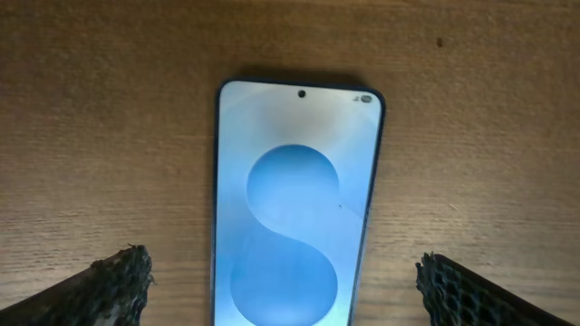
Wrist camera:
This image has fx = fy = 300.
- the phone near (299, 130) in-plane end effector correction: 0.5cm right, 2.7cm up
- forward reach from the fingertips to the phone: 5.6cm
